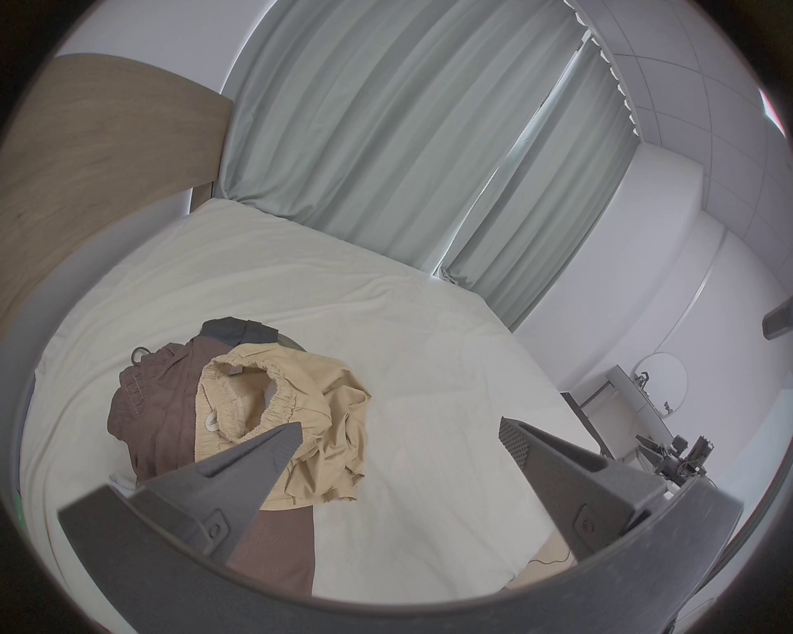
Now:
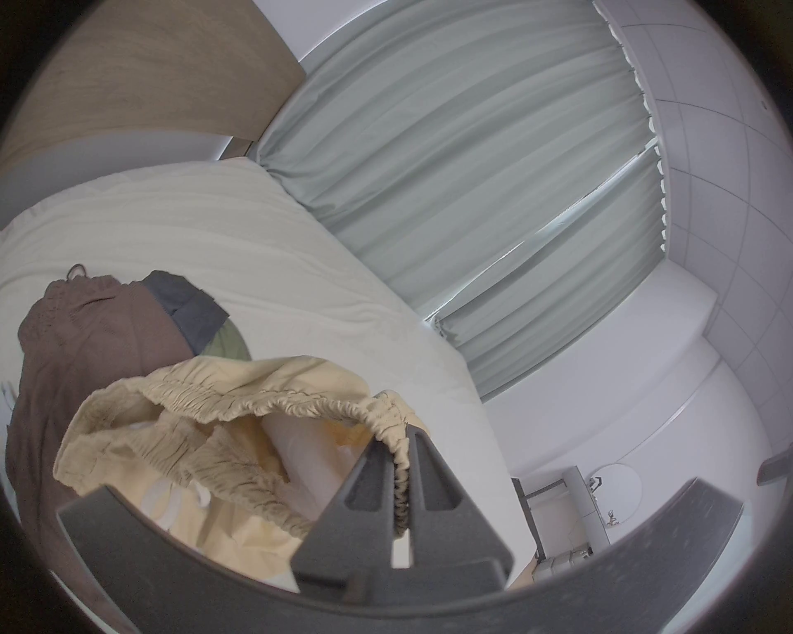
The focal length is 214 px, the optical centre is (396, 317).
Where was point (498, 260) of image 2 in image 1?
[479, 195]
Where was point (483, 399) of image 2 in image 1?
[511, 328]
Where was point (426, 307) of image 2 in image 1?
[429, 262]
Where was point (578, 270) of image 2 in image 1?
[559, 178]
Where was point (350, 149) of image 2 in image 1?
[304, 150]
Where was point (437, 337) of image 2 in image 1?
[449, 286]
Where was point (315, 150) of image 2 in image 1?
[273, 163]
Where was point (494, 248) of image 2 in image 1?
[471, 186]
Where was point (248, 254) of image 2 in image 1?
[264, 278]
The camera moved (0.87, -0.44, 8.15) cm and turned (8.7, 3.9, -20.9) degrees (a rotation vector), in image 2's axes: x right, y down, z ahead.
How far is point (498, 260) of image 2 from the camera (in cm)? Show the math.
Match in image 1: (479, 195)
Lens distortion: too large to triangulate
Depth: about 126.0 cm
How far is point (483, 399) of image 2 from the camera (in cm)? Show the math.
Match in image 1: (511, 328)
Lens distortion: too large to triangulate
Depth: about 212.5 cm
